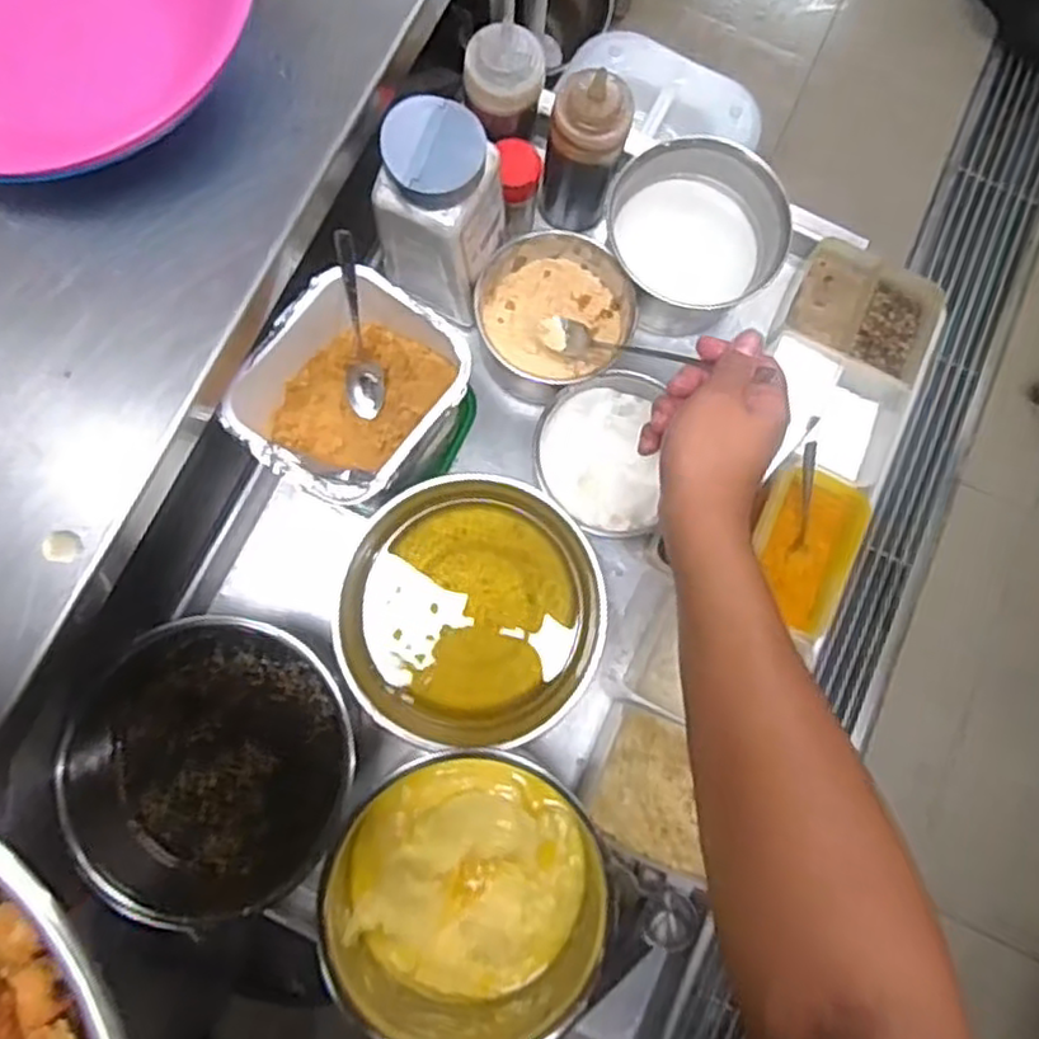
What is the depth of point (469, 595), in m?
0.553
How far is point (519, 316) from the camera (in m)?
0.625
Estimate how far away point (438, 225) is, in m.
0.561
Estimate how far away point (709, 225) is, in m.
0.626
